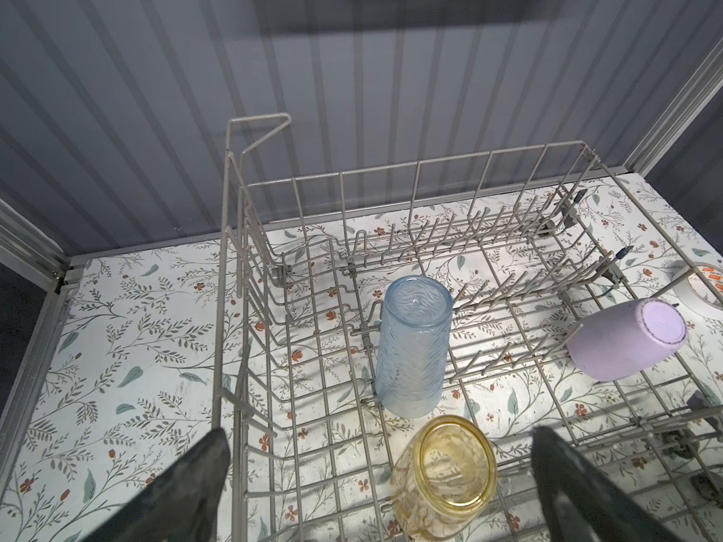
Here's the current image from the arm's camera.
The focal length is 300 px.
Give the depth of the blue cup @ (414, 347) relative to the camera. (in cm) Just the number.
28.0
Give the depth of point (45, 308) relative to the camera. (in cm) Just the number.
53.1
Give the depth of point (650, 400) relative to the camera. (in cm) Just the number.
39.4
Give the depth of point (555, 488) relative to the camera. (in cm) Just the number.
7.9
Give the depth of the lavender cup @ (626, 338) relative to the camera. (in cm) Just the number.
31.1
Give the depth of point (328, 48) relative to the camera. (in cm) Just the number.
39.8
